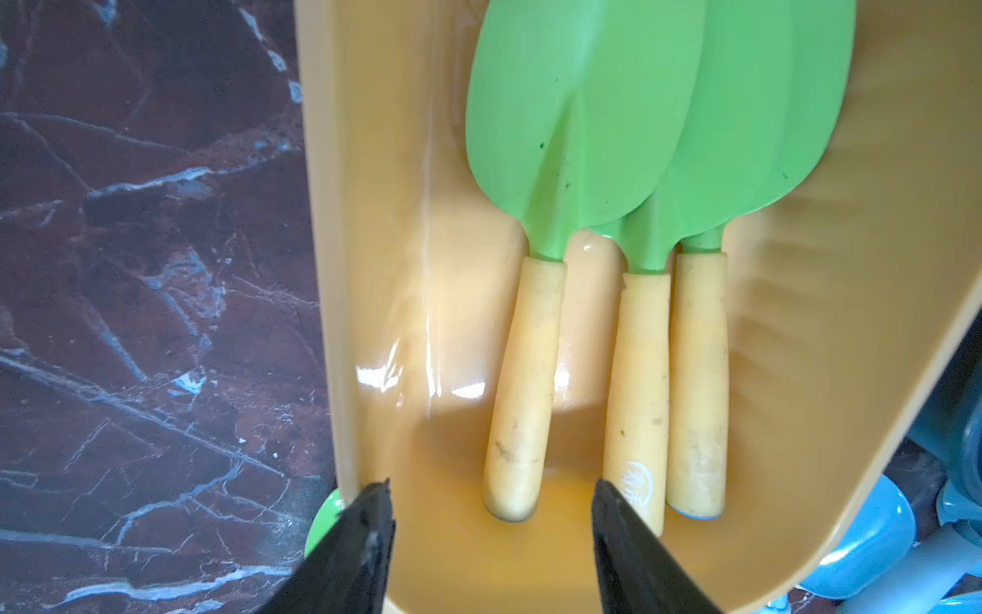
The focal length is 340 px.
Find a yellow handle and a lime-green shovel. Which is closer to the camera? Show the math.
Yellow handle: pixel (527, 382), depth ≈ 13.6 cm
Lime-green shovel: pixel (578, 101), depth ≈ 10.7 cm
Depths: 10.7 < 13.6
Closer: lime-green shovel
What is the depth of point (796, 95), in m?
0.112
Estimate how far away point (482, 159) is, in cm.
12.0
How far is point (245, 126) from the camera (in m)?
0.118
